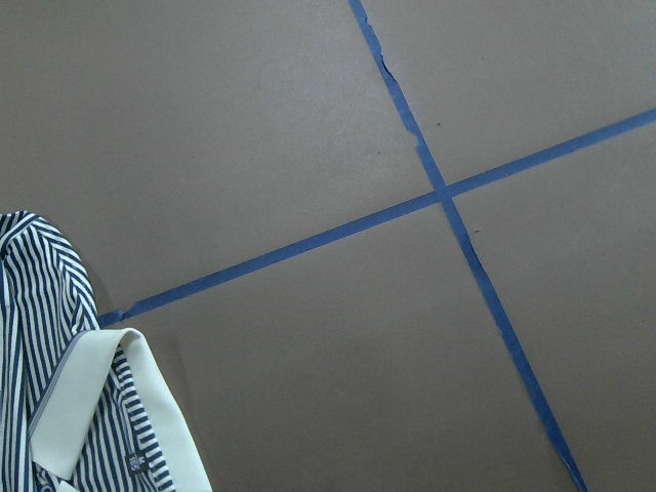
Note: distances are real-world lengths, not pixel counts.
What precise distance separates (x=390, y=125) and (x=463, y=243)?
4.53 inches

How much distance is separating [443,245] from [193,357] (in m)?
0.21

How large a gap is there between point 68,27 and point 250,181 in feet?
0.79

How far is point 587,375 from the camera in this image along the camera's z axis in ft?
1.08

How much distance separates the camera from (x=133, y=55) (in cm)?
42.7

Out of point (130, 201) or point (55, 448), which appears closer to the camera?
point (55, 448)

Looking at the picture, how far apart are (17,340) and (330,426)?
0.24 metres

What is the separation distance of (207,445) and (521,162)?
318 millimetres

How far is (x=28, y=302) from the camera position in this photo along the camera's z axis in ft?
1.18

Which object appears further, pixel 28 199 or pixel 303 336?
pixel 28 199

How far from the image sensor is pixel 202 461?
0.33 metres

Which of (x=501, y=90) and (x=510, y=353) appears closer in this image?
(x=510, y=353)

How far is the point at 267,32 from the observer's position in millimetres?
425

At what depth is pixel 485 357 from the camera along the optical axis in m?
0.34

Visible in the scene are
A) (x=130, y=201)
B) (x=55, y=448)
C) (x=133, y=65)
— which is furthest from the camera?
(x=133, y=65)

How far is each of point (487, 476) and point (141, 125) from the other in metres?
0.38

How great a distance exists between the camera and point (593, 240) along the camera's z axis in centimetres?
35.5

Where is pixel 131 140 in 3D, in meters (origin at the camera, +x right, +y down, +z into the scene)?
(-0.168, -0.088, 0.404)

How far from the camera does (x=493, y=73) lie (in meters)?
0.40

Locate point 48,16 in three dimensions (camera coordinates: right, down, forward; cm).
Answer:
(-26.5, -21.5, 44.6)

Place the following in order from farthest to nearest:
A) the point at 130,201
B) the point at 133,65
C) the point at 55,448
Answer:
the point at 133,65 → the point at 130,201 → the point at 55,448

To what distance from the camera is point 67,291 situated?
359 mm

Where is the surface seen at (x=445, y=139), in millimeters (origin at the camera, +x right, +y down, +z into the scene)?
(94, -85, 385)
